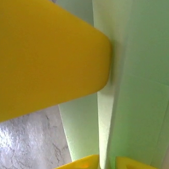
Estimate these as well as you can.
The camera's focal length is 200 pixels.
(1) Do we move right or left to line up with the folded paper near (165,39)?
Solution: Right.
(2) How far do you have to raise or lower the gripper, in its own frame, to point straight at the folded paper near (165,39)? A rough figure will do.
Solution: 5 cm up.
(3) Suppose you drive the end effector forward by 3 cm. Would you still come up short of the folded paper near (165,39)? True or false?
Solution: False.
